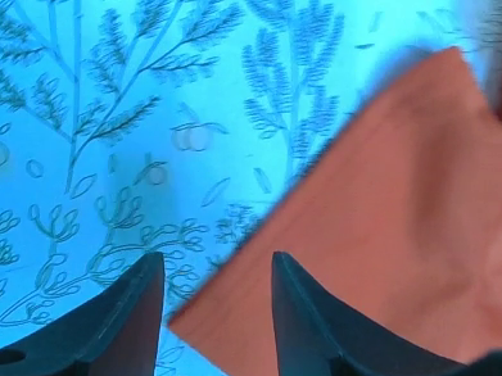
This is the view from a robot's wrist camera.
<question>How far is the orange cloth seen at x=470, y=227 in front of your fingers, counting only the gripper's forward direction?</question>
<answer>around 37 mm</answer>
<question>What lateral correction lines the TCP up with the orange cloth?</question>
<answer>right by 99 mm</answer>
